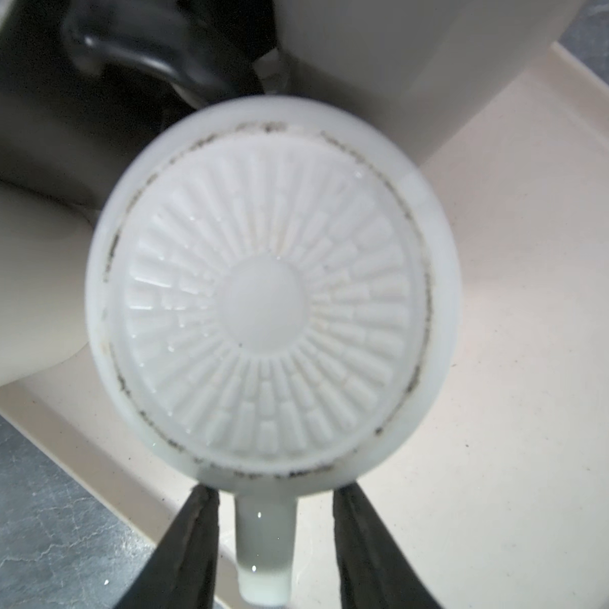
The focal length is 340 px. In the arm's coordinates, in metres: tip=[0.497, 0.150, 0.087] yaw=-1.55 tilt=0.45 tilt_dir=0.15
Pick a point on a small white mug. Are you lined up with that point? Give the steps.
Small white mug: pixel (269, 296)
Spot straight below the gripper: (272, 496)
Error right in the picture ≈ 0.000 m
Error up in the picture ≈ 0.052 m
Picture right, in the arm's axes = (cos(yaw), sin(yaw)) = (cos(-1.55), sin(-1.55)) = (0.021, -1.000)
Picture up, in the arm's axes = (-sin(yaw), cos(yaw)) = (1.000, 0.021)
Move = error right * picture right + error up * picture up = 0.000 * (0.021, -1.000) + 0.052 * (1.000, 0.021) = (0.052, 0.001) m
Target = tip + move = (0.497, 0.150) + (0.052, 0.001) = (0.549, 0.151) m
Distance to move = sqrt(0.052^2 + 0.001^2) = 0.052 m
Lined up (within 0.02 m)? 0.052 >= 0.02, so no
